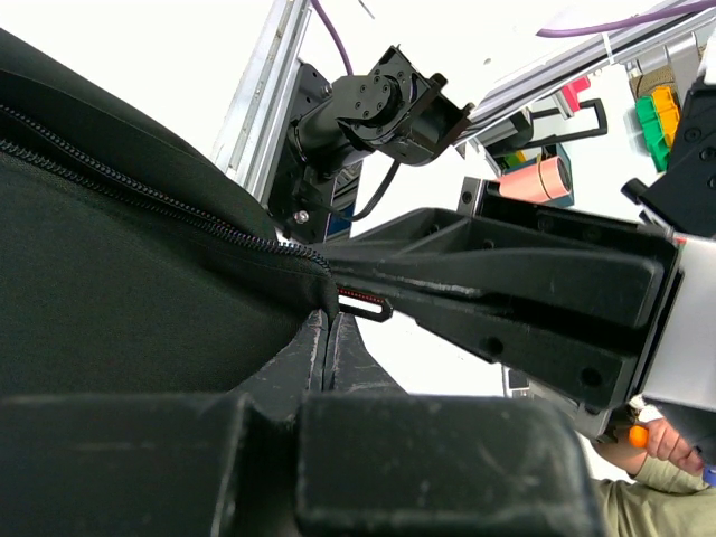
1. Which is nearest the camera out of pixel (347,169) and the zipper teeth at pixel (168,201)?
zipper teeth at pixel (168,201)
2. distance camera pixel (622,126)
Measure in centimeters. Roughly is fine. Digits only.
249
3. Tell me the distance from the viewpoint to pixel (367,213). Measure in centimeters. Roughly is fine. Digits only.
45
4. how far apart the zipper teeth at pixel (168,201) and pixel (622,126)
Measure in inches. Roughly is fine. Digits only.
116
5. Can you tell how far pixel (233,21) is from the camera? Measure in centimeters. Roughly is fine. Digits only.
41
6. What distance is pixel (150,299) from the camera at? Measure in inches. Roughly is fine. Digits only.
7
